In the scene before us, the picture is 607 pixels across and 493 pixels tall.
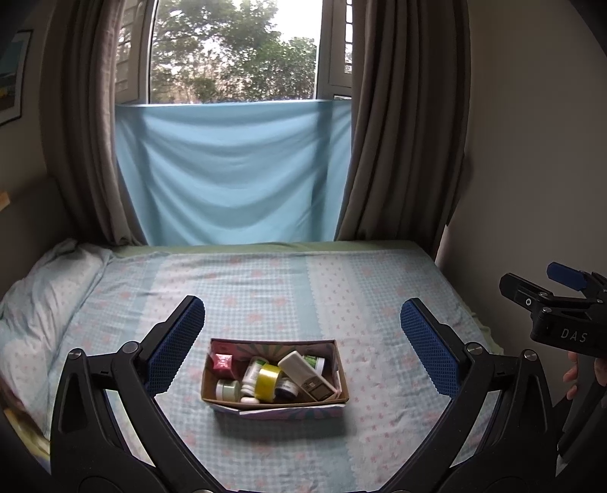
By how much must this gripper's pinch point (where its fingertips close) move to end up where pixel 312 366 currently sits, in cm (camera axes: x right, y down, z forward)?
(2.1, 28.8, 36.4)

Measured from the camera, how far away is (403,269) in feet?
2.99

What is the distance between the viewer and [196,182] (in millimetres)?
1064

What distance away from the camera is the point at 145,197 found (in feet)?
3.44

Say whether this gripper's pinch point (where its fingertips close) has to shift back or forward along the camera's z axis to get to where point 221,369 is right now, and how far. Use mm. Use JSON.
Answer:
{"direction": "forward", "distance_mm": 308}

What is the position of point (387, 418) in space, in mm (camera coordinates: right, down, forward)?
(207, 463, 415)

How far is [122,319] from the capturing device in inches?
23.26

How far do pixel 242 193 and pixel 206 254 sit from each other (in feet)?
1.21

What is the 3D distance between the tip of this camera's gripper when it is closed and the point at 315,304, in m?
0.66

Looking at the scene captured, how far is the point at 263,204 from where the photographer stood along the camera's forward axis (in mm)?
1175

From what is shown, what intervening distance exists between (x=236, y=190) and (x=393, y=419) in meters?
1.12

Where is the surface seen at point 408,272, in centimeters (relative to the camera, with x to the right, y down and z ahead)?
(43.4, 16.6, 89.9)

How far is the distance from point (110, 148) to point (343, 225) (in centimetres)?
114.6

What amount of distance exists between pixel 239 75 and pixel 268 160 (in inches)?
17.77

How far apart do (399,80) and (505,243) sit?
30.90 inches

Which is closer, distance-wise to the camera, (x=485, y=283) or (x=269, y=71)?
(x=485, y=283)

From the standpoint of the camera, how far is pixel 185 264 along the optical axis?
861 mm

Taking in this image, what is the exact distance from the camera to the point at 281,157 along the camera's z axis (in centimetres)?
107.2

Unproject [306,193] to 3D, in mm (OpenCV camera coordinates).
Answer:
(11, -195, 1186)

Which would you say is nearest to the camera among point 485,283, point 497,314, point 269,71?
point 497,314

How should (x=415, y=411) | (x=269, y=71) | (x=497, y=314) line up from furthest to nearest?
(x=269, y=71) → (x=497, y=314) → (x=415, y=411)

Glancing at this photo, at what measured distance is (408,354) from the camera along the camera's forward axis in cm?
58.1

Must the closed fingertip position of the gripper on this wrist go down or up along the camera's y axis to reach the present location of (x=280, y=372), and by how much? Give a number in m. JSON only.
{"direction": "down", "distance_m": 0.289}

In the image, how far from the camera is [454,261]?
3.330 feet

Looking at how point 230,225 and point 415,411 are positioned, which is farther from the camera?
point 230,225

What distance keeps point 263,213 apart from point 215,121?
0.53 meters

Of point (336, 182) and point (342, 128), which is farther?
point (336, 182)
